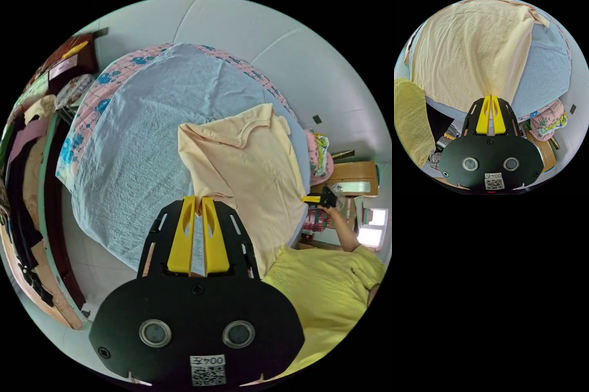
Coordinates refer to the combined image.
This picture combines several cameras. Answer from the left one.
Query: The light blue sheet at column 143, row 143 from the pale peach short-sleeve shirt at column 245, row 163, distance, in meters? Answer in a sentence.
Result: The estimated distance from the pale peach short-sleeve shirt at column 245, row 163 to the light blue sheet at column 143, row 143 is 0.381 meters.
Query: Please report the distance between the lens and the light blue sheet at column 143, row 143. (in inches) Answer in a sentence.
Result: Seen from the camera, the light blue sheet at column 143, row 143 lies at a depth of 12.1 inches.
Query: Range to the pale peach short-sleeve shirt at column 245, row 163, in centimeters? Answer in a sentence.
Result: Along the camera's viewing axis, the pale peach short-sleeve shirt at column 245, row 163 is 42.9 centimeters out.
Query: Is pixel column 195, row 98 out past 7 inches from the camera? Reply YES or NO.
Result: YES
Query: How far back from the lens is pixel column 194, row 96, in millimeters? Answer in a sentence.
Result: Pixel column 194, row 96 is at a depth of 357 millimeters.
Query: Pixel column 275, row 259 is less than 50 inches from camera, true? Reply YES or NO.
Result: YES
